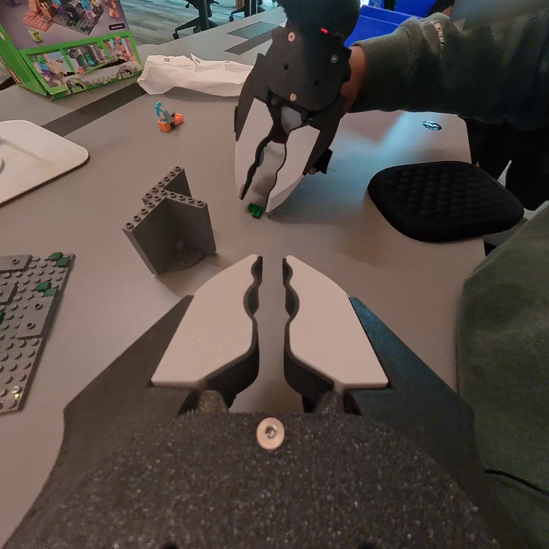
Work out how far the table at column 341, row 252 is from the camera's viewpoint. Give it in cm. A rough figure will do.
Depth: 25 centimetres.
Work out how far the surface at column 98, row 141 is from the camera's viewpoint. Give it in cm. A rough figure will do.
Depth: 32 centimetres.
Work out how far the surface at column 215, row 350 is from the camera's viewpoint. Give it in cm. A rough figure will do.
Depth: 7 centimetres.
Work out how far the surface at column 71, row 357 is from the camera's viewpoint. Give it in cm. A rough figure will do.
Depth: 17 centimetres.
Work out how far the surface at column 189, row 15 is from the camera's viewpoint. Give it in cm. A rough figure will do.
Depth: 348 centimetres.
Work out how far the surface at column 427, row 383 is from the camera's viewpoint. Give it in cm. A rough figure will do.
Depth: 6 centimetres.
